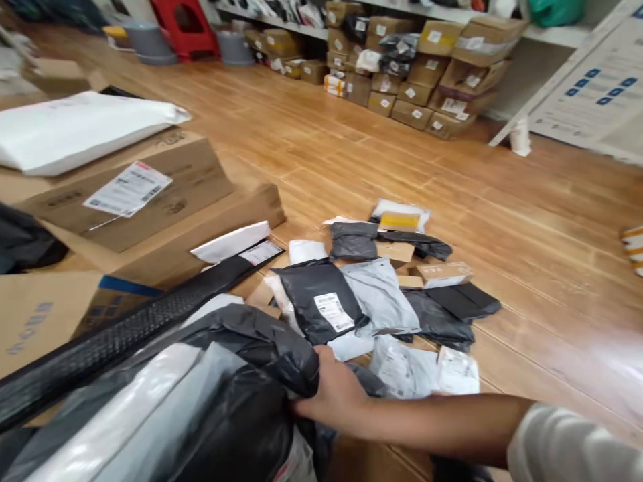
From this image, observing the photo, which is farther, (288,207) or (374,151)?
(374,151)

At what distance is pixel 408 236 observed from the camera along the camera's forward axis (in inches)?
26.19

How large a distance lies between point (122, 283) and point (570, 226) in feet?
5.944

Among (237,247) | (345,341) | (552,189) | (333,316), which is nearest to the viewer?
(333,316)

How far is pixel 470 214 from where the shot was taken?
0.987 m

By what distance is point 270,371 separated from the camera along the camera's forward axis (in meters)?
0.273

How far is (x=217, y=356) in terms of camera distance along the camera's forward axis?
0.229 metres

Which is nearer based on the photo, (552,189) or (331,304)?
(331,304)

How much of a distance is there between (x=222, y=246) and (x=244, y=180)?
294mm

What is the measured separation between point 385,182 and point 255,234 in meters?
0.733

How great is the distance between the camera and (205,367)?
22.2 cm

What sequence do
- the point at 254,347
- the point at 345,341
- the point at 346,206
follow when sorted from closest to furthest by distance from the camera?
the point at 254,347
the point at 345,341
the point at 346,206

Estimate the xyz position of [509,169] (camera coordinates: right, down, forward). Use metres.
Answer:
(1.217, -0.613, 1.240)

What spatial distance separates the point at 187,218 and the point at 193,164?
17.9 cm

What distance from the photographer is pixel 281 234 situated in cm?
84.5

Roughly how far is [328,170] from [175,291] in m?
0.900

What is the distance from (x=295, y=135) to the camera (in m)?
1.256

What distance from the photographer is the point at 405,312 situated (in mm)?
564

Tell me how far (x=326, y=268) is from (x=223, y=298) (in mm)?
314

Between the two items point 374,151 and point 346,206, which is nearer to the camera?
point 346,206

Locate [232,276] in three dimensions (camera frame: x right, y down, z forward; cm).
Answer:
(-26.2, 14.0, 65.6)

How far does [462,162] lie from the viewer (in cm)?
120.5

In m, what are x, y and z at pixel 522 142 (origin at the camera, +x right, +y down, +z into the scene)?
(1.353, -0.882, 1.282)
